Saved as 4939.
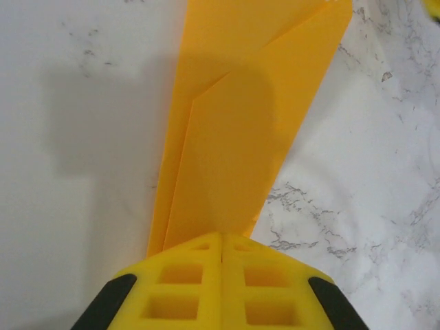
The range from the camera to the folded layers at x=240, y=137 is 9.8 cm.
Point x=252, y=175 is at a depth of 10.3 cm.
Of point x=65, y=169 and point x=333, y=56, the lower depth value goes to point x=65, y=169.
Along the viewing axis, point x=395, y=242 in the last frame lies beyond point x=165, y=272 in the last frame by 11.7 cm.
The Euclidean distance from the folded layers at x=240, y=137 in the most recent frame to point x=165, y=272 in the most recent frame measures 5.2 cm.
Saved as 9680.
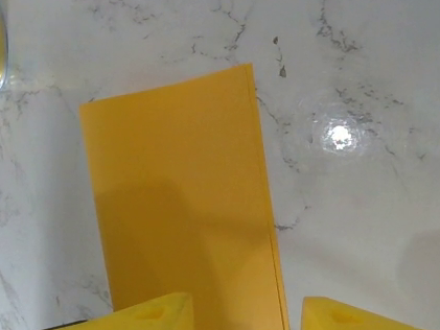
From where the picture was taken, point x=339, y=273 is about 12.0 cm away.
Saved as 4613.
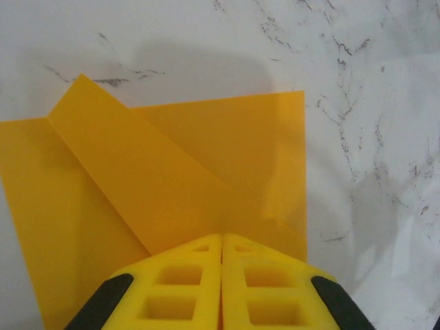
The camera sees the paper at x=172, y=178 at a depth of 7.7 cm.
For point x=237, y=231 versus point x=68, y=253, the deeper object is point x=237, y=231.
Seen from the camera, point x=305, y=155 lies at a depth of 11.3 cm.
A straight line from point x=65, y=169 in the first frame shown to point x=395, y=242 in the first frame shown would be 20.8 cm long.
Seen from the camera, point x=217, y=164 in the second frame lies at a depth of 15.1 cm.
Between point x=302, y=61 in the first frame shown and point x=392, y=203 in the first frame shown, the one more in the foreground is point x=302, y=61 in the first frame shown.
